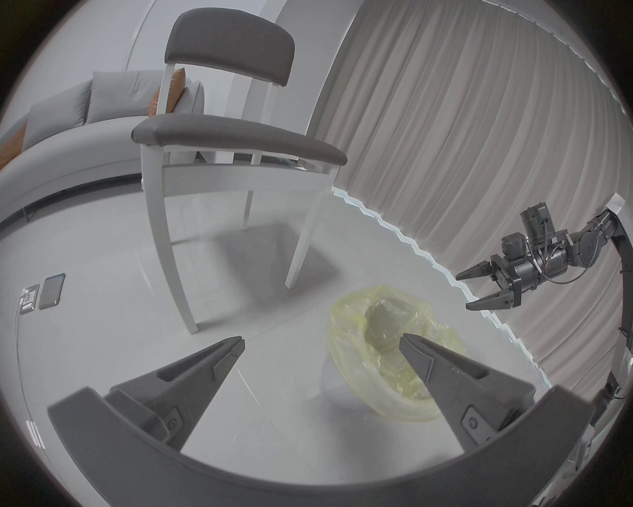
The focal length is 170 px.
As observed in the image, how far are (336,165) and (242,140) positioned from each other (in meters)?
0.228

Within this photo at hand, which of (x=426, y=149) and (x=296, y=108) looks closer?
(x=426, y=149)

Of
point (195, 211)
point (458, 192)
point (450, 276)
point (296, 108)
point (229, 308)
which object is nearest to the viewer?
point (229, 308)

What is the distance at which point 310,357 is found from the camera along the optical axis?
0.419m

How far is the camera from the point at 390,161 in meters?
1.325

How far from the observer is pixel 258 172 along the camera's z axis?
0.799 ft

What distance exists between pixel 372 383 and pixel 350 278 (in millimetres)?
542

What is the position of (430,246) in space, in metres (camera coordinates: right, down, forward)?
(0.943, -0.076, 1.277)

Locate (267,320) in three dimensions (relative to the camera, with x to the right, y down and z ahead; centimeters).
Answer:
(-14.1, 18.5, 46.3)

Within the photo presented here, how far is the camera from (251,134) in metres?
0.181

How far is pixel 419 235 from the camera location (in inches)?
53.11

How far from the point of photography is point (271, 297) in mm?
527

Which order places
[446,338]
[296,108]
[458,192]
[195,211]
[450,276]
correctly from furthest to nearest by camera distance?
[296,108] → [450,276] → [458,192] → [195,211] → [446,338]

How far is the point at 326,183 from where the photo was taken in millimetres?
371

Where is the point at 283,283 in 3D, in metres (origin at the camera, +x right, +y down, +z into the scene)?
(-0.119, 0.098, 0.587)

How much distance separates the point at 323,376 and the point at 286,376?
0.315ft

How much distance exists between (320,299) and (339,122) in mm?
1881

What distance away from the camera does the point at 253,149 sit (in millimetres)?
195

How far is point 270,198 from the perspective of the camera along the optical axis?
1.099 metres

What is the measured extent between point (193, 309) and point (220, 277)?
5.45 inches

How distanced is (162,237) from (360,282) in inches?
27.58

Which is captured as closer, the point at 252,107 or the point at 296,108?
the point at 252,107

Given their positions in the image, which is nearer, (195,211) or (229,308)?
(229,308)
